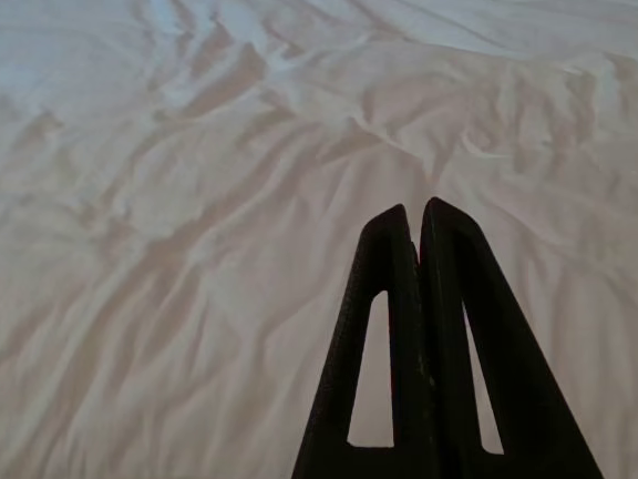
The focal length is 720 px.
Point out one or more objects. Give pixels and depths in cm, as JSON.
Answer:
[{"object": "bed", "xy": [85, 128], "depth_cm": 57.8}]

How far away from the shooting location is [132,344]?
16.81 inches

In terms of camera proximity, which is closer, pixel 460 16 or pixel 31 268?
pixel 31 268

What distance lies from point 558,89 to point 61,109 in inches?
16.83

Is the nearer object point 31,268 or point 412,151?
point 31,268

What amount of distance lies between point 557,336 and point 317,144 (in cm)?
24.2

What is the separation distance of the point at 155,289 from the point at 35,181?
0.144 m

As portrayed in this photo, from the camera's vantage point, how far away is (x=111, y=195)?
20.25 inches

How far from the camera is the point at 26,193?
515 millimetres

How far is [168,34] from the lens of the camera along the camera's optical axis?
2.293 feet

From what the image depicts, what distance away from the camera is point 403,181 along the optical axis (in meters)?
0.540

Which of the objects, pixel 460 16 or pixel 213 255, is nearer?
pixel 213 255

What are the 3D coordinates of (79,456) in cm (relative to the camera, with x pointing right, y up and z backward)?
(-13.1, -11.9, -39.7)

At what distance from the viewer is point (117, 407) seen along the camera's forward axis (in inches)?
16.02

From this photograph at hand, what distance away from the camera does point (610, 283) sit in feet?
1.509

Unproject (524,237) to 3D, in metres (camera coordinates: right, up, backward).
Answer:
(0.142, 0.001, -0.492)

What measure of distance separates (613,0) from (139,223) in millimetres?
591

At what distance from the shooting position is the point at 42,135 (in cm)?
56.9
